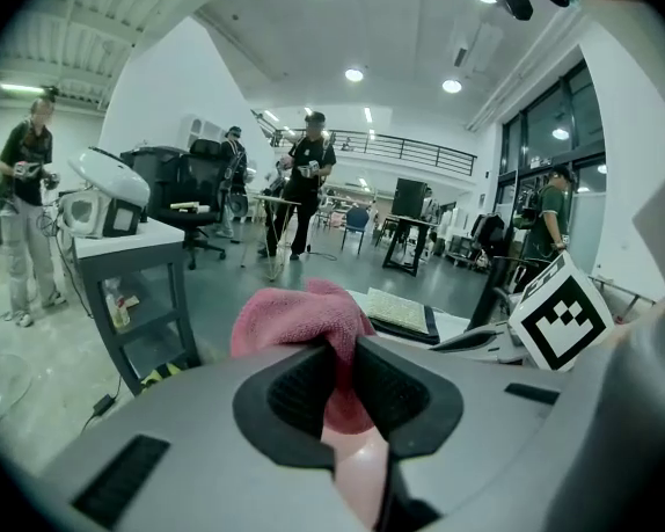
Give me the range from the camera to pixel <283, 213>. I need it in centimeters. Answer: 161.2 cm.
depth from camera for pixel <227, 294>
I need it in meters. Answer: 1.160 m.
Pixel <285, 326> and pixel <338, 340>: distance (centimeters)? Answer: 3.1 cm.
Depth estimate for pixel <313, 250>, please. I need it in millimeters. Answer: 2619 mm.
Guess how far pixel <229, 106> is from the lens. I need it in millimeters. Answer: 2458 mm.
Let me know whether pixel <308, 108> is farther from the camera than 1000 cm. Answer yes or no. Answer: No.
